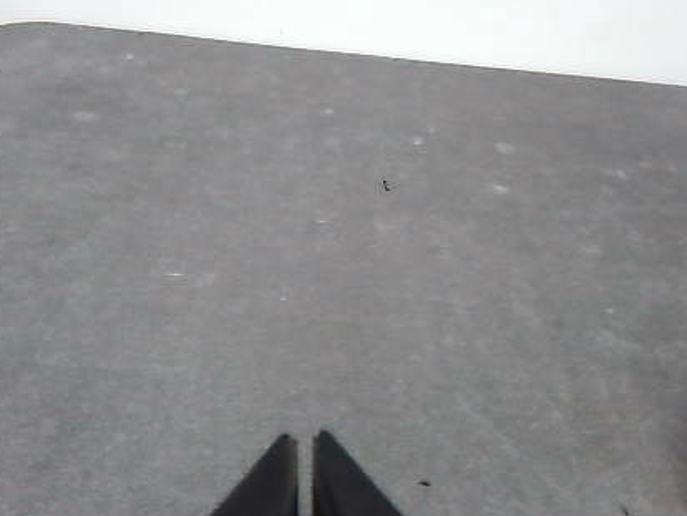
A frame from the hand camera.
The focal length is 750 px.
The spot at pixel column 405, row 390 nearer to the lens than the spot at pixel column 38, row 219? Format: JSON
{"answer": true}

Say whether the spot at pixel column 628, row 486 sits closer to the lens than the spot at pixel column 2, row 304 does. Format: JSON
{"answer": true}

Could you estimate how far the spot at pixel column 611, row 219 is from the camera in centimeters? Format: JSON
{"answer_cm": 48.4}

